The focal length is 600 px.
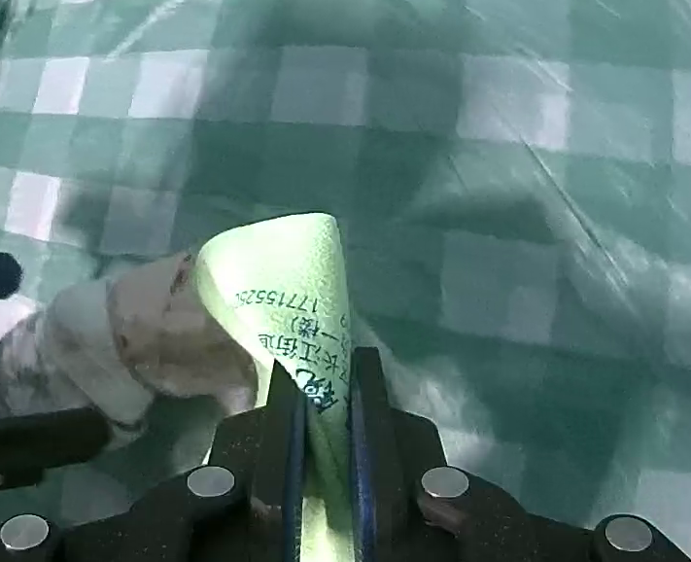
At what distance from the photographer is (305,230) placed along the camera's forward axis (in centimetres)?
12.0

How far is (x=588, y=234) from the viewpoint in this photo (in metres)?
0.166

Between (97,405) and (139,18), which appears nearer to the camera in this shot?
(97,405)

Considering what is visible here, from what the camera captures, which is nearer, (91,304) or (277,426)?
(277,426)

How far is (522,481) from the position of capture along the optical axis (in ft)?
0.546

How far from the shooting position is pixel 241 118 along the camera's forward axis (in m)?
0.212

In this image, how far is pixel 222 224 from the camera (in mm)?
212

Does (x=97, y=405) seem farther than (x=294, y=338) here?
Yes

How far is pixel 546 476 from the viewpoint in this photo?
164 mm

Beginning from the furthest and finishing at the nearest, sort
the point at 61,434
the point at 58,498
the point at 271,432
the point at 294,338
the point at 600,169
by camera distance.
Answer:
1. the point at 58,498
2. the point at 600,169
3. the point at 61,434
4. the point at 294,338
5. the point at 271,432

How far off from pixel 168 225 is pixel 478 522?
0.590 ft

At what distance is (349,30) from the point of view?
199 millimetres

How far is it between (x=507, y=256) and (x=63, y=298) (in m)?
0.145

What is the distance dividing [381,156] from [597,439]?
0.111m

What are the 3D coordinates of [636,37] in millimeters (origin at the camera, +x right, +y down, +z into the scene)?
(93, -74, 163)

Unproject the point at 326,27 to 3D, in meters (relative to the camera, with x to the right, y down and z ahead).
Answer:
(-0.007, -0.091, 0.203)

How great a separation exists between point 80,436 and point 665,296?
0.168 m

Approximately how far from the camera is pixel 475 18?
183 millimetres

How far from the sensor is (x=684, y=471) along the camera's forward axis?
149 millimetres

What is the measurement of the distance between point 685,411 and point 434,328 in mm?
81

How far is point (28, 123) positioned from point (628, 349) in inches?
10.80

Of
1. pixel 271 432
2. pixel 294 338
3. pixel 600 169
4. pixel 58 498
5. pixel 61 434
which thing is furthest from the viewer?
pixel 58 498

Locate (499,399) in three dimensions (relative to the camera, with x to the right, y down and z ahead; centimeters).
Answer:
(4.5, 3.5, 17.2)
